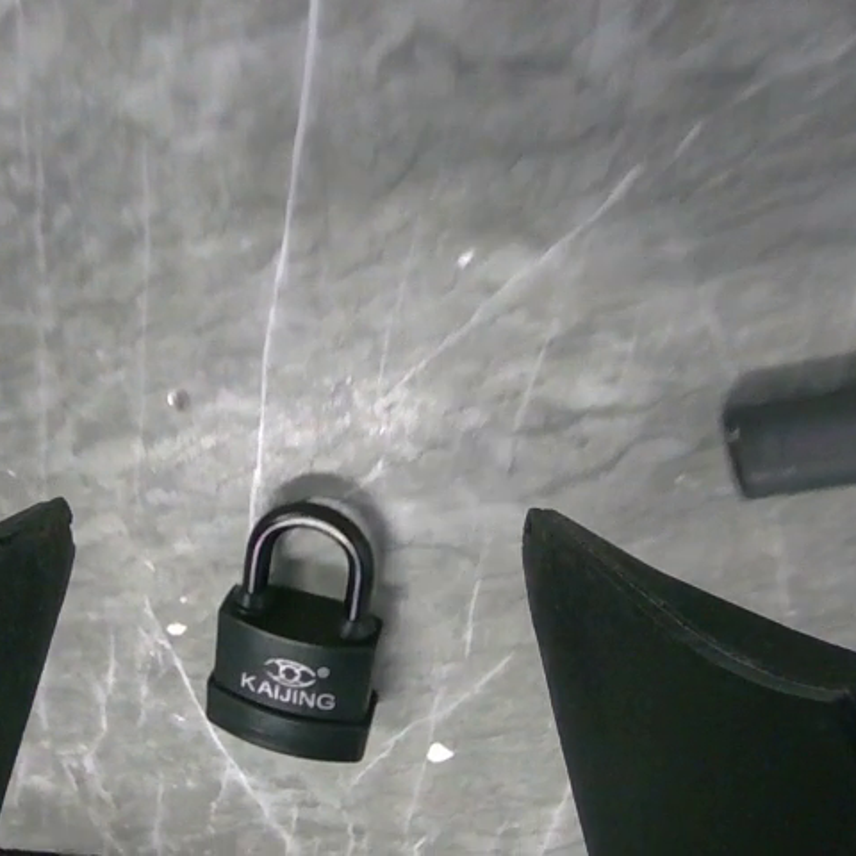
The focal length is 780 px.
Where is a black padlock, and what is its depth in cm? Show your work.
Pixel: (295, 650)
Edges: (220, 616), (377, 640)
Size in the image = √((377 − 220)² + (640 − 616)²) = 159 px
True size ≈ 5.1 cm
Distance from the camera = focal length × true size / size in the image = 780 × 5.1 / 159 = 25.0 cm
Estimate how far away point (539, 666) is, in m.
0.255
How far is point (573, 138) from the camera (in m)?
0.184
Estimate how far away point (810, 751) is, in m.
0.061
